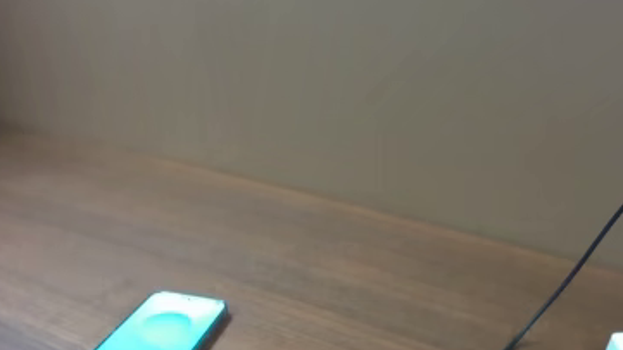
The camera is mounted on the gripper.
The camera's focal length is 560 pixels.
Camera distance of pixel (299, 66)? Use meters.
0.691
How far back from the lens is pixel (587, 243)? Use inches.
22.4
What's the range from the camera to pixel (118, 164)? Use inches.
31.9
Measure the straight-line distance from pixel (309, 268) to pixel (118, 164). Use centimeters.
39.4
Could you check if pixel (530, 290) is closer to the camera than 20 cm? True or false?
False
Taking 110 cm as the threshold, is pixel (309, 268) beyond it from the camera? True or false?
False
